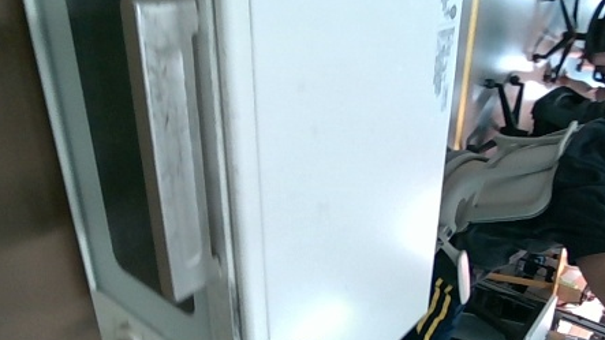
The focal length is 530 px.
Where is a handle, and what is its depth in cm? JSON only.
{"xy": [159, 22], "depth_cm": 19.5}
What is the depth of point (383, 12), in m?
0.275
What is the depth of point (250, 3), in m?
0.206
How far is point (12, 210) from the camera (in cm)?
35.8
